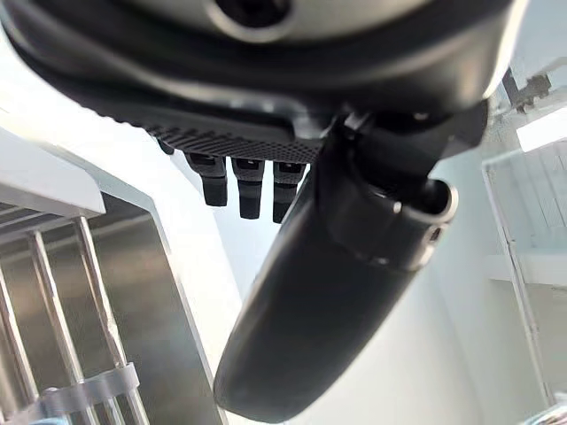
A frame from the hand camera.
Q: is the surface at (34,222) behind the surface at (248,367) depth-wise
Answer yes or no.
A: Yes.
Q: Not the pixel distance, the real one: how far is the surface at (34,222) from the surface at (316,264) (meters)?
A: 0.212 m.
Q: What's the depth to the surface at (44,206) (meters)?
A: 0.170 m.
Q: Depth estimate for the surface at (92,209), please. (in meters)
A: 0.208 m.
Q: Answer this for the image: the surface at (157,34) closer to the camera than the surface at (241,356)? Answer yes or no.
A: Yes.
Q: What is the depth value of the surface at (316,264) (meters)?
A: 0.064 m.
Q: The surface at (44,206) is how far from the surface at (92,209) (meters)?
A: 0.038 m.
